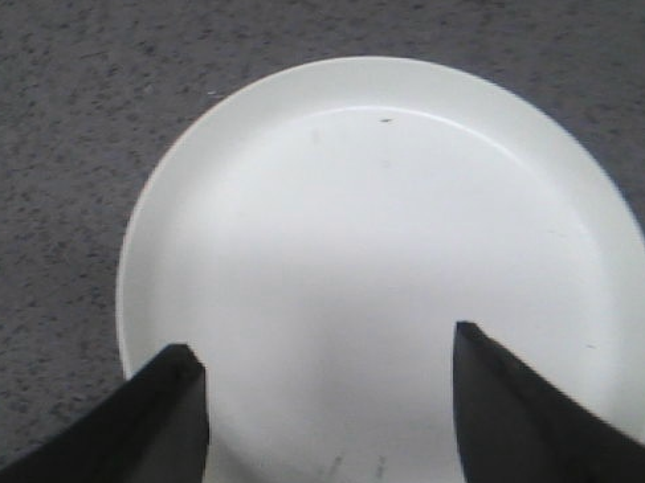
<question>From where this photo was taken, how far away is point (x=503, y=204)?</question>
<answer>10.1 inches</answer>
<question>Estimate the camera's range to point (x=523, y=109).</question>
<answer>10.0 inches</answer>
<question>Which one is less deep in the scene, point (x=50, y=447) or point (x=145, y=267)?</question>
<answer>Point (x=50, y=447)</answer>
